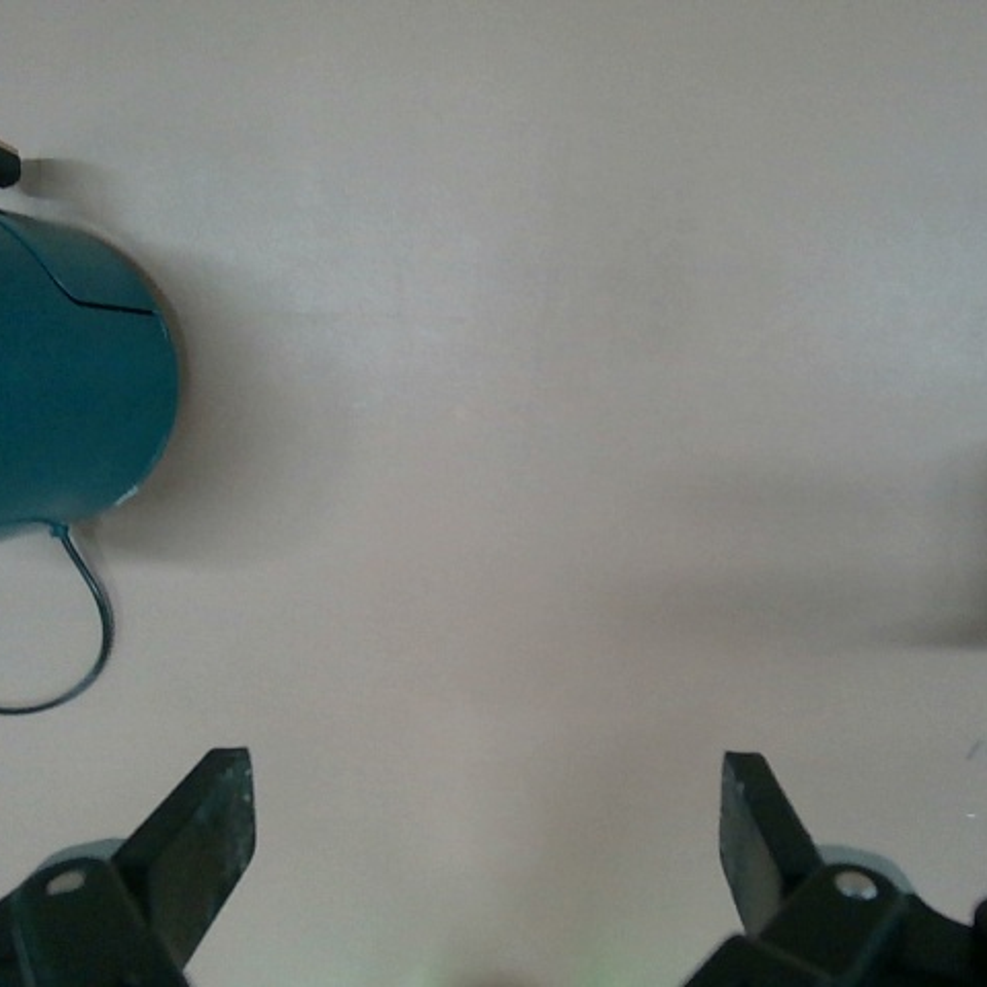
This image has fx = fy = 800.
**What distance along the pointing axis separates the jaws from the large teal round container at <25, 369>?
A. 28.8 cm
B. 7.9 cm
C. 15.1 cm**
A.

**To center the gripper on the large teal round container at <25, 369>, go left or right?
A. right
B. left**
B.

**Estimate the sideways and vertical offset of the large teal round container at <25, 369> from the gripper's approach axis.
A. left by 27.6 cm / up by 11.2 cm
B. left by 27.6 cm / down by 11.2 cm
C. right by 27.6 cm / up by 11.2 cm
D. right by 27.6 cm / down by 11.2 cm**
A.

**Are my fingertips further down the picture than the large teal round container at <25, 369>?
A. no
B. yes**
B.

